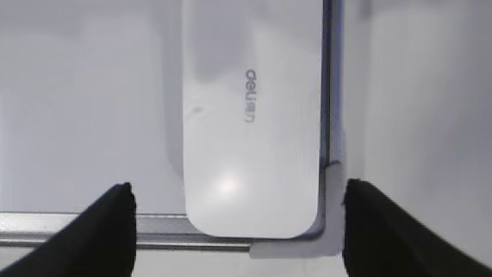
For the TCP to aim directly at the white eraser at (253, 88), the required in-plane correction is 9 millimetres to the right and 7 millimetres up.
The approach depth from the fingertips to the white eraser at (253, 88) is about 80 millimetres.
